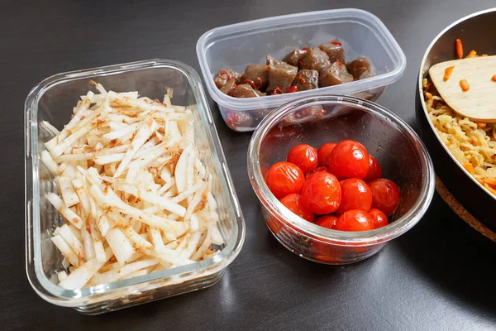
[request] Need depth of the round glass bowl from the camera. Measure in m.
[reply] 0.515
[request] Edge to edge, how wide is the round glass bowl? Measure in m.
[reply] 0.142
[request] narrower than 0.06 meters, the cherry tomato seen at (321,193)? Return a boolean.
[reply] True
[request] Quick check: the meal prep container seen at (42,184) wider than 0.08 meters? Return a boolean.
[reply] True
[request] depth of the meal prep container seen at (42,184)
Measure in m.
[reply] 0.450
